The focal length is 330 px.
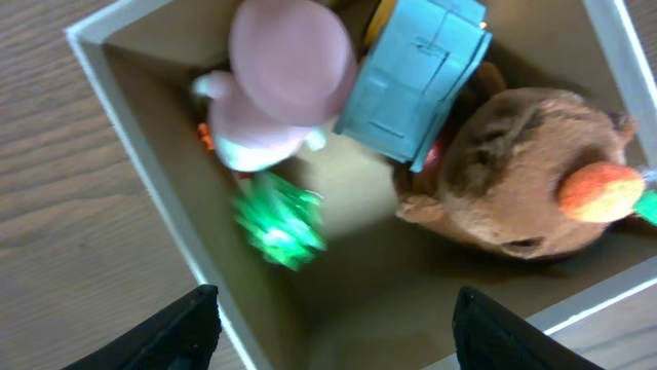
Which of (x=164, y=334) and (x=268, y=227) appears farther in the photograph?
(x=268, y=227)

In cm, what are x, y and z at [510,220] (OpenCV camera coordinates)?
(7.0, 1.4, 13.0)

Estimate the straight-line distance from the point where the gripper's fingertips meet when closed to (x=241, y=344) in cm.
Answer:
5.8

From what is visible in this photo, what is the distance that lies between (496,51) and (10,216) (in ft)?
1.054

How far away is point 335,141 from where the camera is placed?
8.81 inches

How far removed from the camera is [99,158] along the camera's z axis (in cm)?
22.1

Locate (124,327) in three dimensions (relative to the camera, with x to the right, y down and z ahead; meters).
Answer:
(-0.146, 0.100, 0.233)

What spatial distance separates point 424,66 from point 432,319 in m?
0.126

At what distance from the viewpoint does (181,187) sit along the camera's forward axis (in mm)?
141

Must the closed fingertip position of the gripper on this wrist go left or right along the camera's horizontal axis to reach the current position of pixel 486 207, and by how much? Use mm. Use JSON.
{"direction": "right", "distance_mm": 62}

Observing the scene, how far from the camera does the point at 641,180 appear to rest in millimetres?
104

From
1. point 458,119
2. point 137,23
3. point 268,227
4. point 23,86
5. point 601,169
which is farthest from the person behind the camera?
point 23,86

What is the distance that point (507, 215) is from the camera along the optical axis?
0.424 ft

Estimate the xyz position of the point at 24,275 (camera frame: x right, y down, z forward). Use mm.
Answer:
(-212, 62, 227)

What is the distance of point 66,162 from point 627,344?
1.376ft

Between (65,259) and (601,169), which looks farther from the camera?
(65,259)

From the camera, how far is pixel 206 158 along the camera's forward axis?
192mm

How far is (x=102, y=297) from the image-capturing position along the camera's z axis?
0.230 metres

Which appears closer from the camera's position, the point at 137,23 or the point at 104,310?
the point at 137,23

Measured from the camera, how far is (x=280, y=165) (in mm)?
224

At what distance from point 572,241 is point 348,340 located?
0.124 metres

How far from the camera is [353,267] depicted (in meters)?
0.231

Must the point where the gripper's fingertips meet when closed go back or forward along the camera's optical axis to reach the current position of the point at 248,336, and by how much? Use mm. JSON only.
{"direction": "forward", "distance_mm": 40}

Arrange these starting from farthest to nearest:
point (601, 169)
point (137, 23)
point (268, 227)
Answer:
point (268, 227), point (137, 23), point (601, 169)

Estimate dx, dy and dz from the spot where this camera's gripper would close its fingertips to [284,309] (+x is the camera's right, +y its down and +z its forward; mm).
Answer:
(-27, 41, 105)

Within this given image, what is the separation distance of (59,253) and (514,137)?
0.283 meters

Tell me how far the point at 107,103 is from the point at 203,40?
0.215ft
